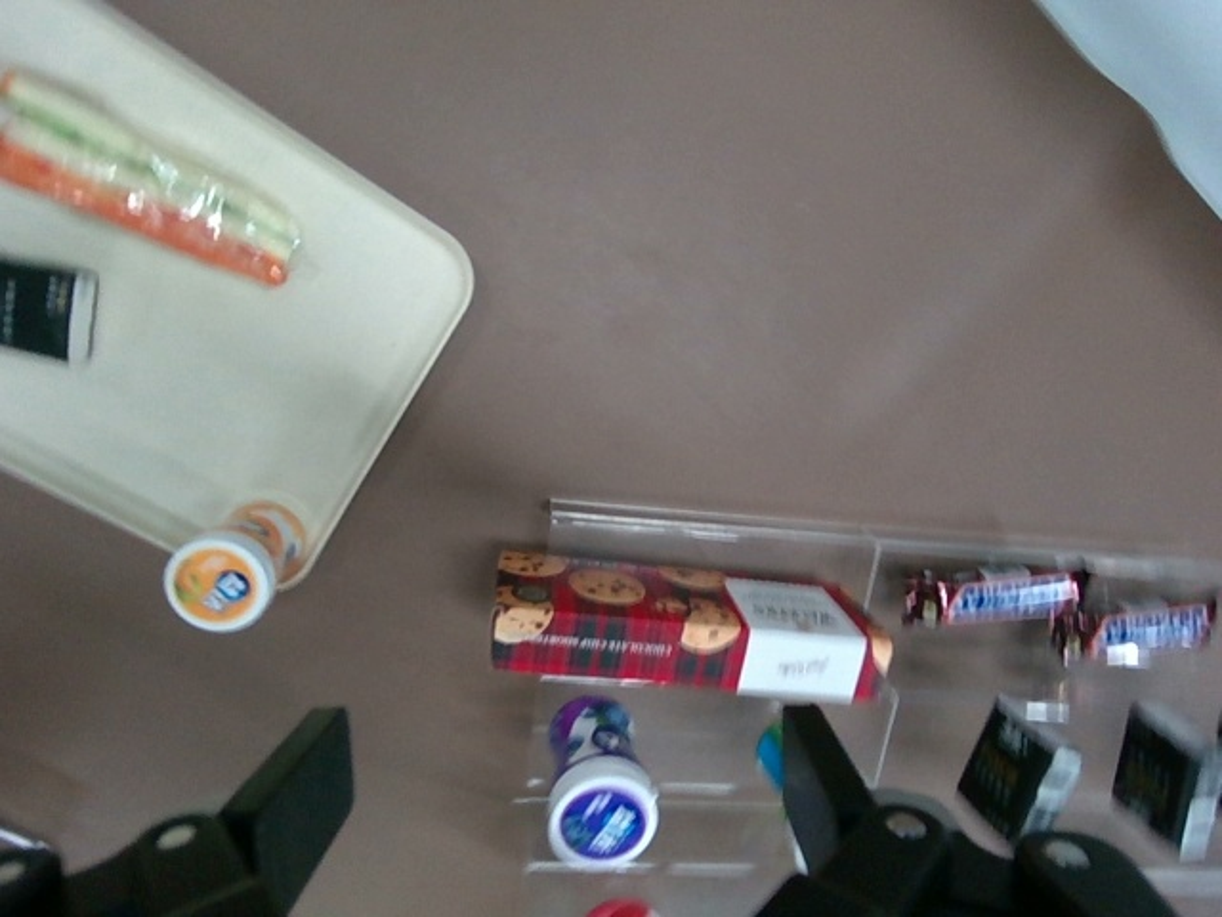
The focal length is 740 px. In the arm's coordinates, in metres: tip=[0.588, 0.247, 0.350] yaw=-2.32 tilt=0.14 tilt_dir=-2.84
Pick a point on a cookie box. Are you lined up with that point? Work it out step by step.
Cookie box: at (688, 625)
Where the gripper would land: (542, 438)
Gap right in the image ~ 0.077 m
Gap up in the image ~ -0.094 m
Image right, in the arm's axes = (cos(yaw), sin(yaw)) = (cos(-2.32), sin(-2.32)) = (-0.681, -0.732)
Image up, in the arm's axes = (-sin(yaw), cos(yaw)) = (0.732, -0.681)
Move = gap right * image right + gap up * image up = 0.077 * (-0.681, -0.732) + (-0.094) * (0.732, -0.681) = (-0.121, 0.008) m
New position = tip + move = (0.588, 0.247) + (-0.121, 0.008) = (0.467, 0.255) m
Distance to move = sqrt((-0.121)**2 + 0.008**2) = 0.121 m
Lined up (within 0.02 m)? 0.121 >= 0.02, so no
